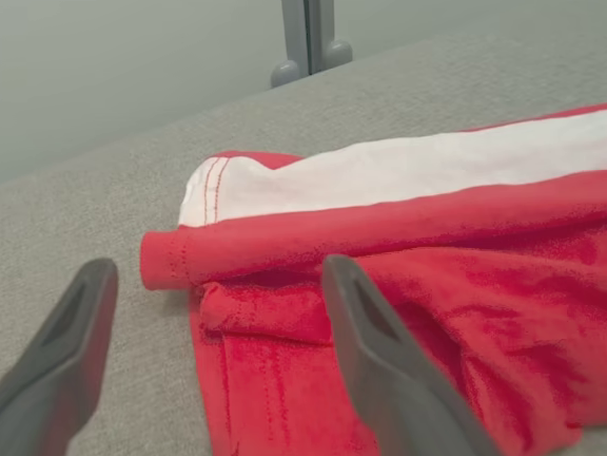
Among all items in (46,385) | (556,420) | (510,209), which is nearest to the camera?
(46,385)

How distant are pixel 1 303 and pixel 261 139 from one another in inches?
6.16

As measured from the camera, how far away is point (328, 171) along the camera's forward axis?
21.5cm

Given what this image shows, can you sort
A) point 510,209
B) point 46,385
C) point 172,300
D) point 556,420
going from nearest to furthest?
1. point 46,385
2. point 556,420
3. point 510,209
4. point 172,300

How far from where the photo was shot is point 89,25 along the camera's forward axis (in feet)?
1.609

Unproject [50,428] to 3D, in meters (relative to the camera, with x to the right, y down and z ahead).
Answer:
(-0.035, 0.028, 0.067)

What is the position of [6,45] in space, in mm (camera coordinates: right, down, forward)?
(-284, -176, 461)

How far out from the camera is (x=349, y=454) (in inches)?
5.55

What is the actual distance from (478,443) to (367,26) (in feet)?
2.164

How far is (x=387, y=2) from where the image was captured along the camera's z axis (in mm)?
655

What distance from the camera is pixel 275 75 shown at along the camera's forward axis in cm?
62.9

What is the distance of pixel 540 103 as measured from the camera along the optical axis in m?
0.283

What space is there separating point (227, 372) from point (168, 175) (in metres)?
0.138

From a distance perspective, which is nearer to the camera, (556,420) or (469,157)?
(556,420)

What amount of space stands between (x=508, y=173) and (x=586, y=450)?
0.095 meters

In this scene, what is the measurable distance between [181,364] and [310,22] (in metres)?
0.547

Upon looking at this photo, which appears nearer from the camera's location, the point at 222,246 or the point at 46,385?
the point at 46,385

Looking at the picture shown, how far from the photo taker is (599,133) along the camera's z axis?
0.205 m

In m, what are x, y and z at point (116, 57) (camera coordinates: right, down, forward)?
(-0.195, -0.180, 0.521)

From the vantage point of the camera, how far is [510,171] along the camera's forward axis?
0.661 ft

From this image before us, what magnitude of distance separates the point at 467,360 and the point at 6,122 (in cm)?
51.9

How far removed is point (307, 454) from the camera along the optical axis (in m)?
0.140

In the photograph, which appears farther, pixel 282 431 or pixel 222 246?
pixel 222 246
